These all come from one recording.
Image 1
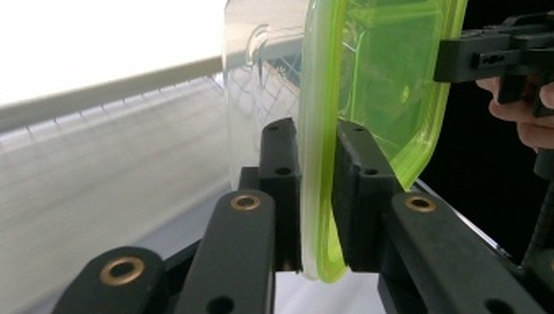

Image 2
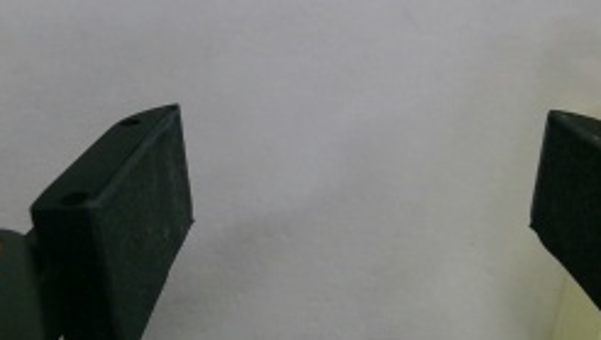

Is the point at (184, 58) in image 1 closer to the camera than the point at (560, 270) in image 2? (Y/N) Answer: N.
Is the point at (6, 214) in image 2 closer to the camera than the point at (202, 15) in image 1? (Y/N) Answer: Y.
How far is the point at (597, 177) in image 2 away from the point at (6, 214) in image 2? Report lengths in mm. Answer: Around 121 mm.
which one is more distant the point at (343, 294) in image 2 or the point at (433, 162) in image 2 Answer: The point at (433, 162) in image 2.
